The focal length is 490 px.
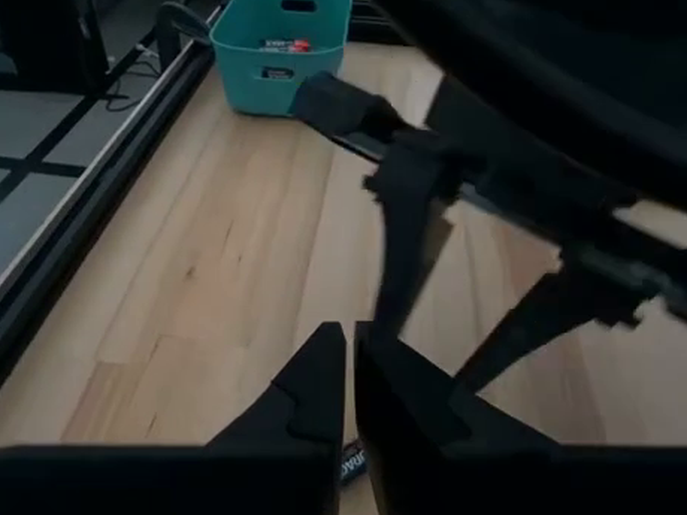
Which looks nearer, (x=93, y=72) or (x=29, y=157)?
(x=29, y=157)

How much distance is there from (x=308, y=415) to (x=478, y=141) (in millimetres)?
125

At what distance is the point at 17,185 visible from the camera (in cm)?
158.0

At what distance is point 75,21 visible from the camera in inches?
74.31

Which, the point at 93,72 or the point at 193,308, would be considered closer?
the point at 193,308

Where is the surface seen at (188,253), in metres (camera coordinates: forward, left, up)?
(0.281, 0.092, 0.003)

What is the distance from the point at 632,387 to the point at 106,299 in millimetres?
270

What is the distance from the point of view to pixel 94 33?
2.023m

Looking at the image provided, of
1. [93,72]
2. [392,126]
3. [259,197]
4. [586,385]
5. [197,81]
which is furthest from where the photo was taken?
[93,72]

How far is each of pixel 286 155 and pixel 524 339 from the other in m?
0.242

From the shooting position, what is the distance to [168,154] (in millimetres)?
350

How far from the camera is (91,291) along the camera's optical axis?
0.254 metres

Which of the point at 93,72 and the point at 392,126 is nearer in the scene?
the point at 392,126

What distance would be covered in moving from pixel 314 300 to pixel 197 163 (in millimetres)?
153

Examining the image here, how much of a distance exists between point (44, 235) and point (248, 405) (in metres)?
0.155

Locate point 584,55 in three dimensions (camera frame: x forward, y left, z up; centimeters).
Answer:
(10.3, -4.9, 4.1)

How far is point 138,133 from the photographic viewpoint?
0.333 metres

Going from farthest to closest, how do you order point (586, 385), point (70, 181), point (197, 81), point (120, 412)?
point (70, 181) → point (197, 81) → point (586, 385) → point (120, 412)

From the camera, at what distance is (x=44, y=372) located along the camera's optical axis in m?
0.218

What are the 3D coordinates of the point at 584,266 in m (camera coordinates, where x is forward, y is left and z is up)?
(0.153, -0.073, -0.003)

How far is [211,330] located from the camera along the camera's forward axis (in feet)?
0.801

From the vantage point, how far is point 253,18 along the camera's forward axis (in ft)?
1.494

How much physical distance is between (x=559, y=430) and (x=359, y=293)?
115 millimetres
